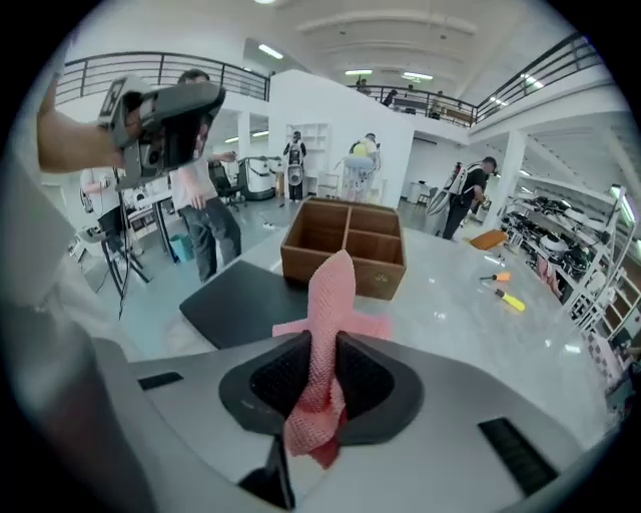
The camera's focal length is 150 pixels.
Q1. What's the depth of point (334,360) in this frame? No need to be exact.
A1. 0.10 meters

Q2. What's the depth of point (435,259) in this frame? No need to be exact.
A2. 0.36 meters

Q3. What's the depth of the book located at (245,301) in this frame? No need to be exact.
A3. 0.21 meters

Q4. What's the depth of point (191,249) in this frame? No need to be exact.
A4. 1.41 meters

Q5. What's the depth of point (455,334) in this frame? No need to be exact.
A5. 0.18 meters

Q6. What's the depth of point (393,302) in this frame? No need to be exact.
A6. 0.24 meters

